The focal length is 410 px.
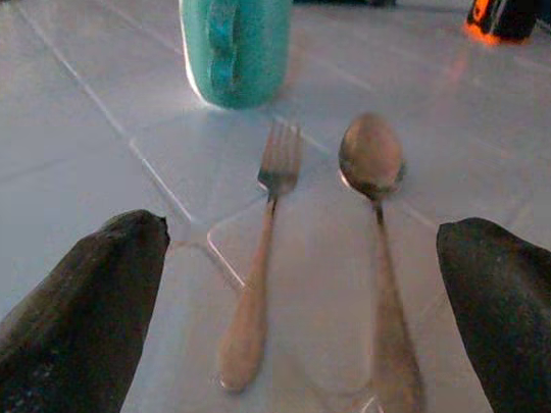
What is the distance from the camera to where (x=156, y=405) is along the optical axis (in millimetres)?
137

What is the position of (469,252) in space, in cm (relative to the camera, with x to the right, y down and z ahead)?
(4.1, 1.0, 8.7)

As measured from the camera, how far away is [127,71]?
36.3 cm

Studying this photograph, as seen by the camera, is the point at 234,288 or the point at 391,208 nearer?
the point at 234,288

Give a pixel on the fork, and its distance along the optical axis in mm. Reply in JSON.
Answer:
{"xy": [260, 259], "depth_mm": 191}

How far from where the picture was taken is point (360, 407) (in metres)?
0.14

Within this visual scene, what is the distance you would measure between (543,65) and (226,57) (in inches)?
14.31

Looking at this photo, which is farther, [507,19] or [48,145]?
[507,19]

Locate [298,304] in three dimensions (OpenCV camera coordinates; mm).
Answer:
(10, 41, 172)

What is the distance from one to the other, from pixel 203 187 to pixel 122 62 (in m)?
0.22

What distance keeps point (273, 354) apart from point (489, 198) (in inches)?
6.40

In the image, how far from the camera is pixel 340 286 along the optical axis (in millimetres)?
181

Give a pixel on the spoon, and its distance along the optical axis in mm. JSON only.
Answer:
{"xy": [385, 259], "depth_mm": 194}

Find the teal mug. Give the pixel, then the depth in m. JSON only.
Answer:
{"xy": [234, 30], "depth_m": 0.260}

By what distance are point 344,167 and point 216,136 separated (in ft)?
0.29

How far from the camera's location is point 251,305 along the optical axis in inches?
6.71

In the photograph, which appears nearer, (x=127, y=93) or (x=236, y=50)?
(x=236, y=50)

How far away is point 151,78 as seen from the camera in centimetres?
35.3

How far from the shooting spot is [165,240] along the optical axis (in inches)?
4.01

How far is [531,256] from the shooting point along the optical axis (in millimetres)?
75
